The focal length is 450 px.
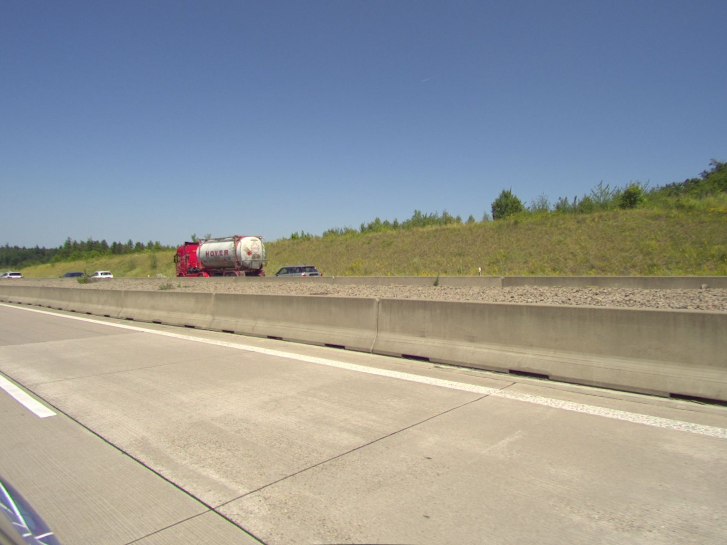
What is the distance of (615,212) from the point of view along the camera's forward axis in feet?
108

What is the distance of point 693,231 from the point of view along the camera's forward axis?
27692mm

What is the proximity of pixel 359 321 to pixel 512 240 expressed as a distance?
96.4 feet

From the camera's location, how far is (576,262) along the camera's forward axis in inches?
1165

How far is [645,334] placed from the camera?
5.63 m

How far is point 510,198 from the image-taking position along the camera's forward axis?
4281 cm

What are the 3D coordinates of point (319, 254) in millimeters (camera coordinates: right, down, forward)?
(-4827, -1930, 49970)

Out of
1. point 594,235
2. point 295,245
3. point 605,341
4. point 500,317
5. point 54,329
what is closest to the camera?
point 605,341

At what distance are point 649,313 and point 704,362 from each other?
2.47ft

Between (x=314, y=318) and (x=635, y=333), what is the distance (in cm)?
605

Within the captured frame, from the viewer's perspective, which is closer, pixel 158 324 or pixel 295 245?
pixel 158 324

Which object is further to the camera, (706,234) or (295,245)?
(295,245)

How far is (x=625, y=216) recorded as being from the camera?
32069 millimetres

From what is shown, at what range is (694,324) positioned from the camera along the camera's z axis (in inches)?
209

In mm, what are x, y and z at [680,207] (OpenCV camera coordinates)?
(21155, -4185, 30074)

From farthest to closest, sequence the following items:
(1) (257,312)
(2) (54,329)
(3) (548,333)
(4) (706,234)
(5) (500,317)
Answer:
(4) (706,234), (2) (54,329), (1) (257,312), (5) (500,317), (3) (548,333)

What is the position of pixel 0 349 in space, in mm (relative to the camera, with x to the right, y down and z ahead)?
(-7367, 1508, 9248)

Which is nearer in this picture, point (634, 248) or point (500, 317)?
point (500, 317)

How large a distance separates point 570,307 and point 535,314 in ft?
1.65

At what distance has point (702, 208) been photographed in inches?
1149

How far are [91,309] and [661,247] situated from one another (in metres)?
30.6

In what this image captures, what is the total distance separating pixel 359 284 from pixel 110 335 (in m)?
6.50

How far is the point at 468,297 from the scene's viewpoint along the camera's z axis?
8.05 meters
